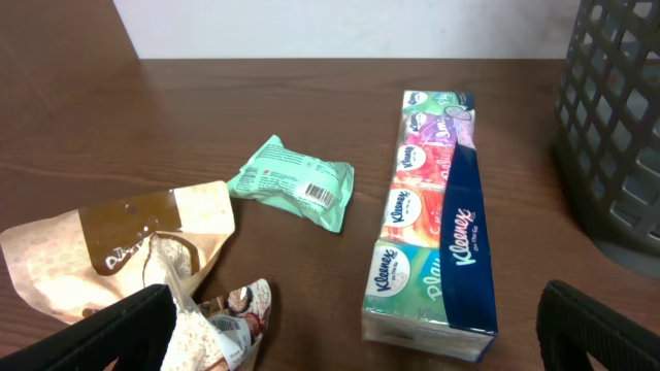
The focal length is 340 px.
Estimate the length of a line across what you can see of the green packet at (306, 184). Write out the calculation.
Real span ≈ 10.8 cm
Edges: (246, 163), (349, 200)
Apparent span = √((349 − 246)² + (200 − 163)²) = 109 px
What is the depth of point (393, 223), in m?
0.229
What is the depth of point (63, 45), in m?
0.532
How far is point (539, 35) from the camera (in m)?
0.521
